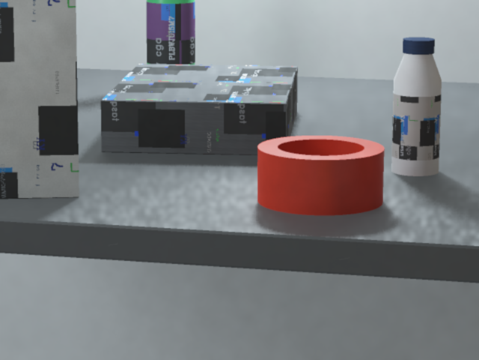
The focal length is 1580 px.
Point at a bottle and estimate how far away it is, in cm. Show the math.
Position in the image: (416, 110)
Endpoints: (415, 175), (418, 37)
Size in the image = √((418 - 415)² + (175 - 37)²) = 138 px
Physical size ≈ 13.0 cm
Distance from the camera = focal length × physical size / size in the image = 1580 × 13.0 / 138 = 148.8 cm
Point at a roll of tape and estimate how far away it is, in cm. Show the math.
Position in the image: (320, 175)
Endpoints: (257, 175), (383, 175)
Size in the image = 383 - 257 = 126 px
Physical size ≈ 10.8 cm
Distance from the camera = focal length × physical size / size in the image = 1580 × 10.8 / 126 = 135.4 cm
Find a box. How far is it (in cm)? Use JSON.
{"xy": [199, 109], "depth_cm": 157.6}
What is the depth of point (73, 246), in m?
1.306
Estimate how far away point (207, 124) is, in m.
1.579
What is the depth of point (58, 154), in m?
1.383
